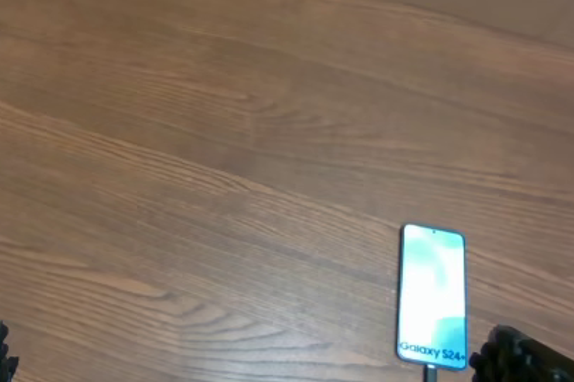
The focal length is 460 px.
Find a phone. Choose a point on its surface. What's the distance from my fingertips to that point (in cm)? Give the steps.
Where the fingertips would meet: pixel (224, 353), depth ≈ 9.5 cm
Phone: pixel (433, 246), depth ≈ 54.6 cm
Forward = object depth - fingertip depth = 54.6 - 9.5 = 45.1 cm
Right of the fingertips ≈ 24.4 cm
Down from the fingertips ≈ 3.3 cm
Straight-line distance = sqrt(forward^2 + right^2 + down^2) = sqrt(45.1^2 + 24.4^2 + 3.3^2) = 51.4 cm
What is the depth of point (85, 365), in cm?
47.3
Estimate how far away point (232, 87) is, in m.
0.628
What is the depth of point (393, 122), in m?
0.622
